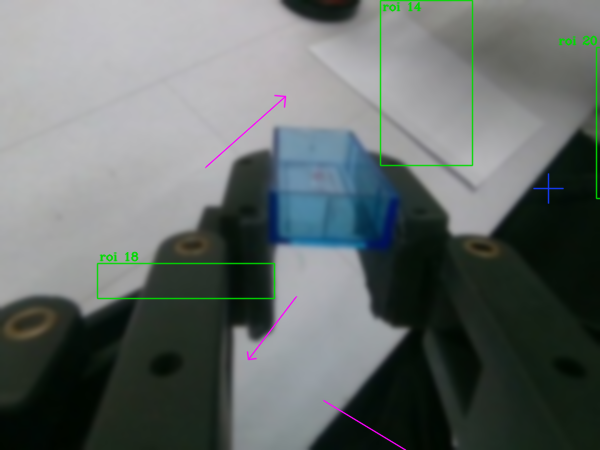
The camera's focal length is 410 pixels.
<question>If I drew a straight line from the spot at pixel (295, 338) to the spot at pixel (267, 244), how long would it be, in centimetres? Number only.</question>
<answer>10.8</answer>
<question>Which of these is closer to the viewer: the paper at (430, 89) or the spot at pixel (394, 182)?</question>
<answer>spot at pixel (394, 182)</answer>
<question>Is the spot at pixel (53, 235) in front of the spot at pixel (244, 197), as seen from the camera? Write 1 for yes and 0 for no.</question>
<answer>0</answer>
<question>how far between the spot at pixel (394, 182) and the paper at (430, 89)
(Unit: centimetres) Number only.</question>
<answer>22.1</answer>
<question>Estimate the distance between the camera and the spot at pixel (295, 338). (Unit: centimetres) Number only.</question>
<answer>18.3</answer>
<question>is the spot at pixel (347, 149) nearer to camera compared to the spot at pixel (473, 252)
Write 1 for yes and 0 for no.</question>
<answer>0</answer>
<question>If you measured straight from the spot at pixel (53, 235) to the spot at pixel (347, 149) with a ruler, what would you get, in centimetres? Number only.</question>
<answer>14.3</answer>
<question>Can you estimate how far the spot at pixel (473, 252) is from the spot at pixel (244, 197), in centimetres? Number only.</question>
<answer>4.9</answer>
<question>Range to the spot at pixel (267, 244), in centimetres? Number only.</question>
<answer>8.6</answer>
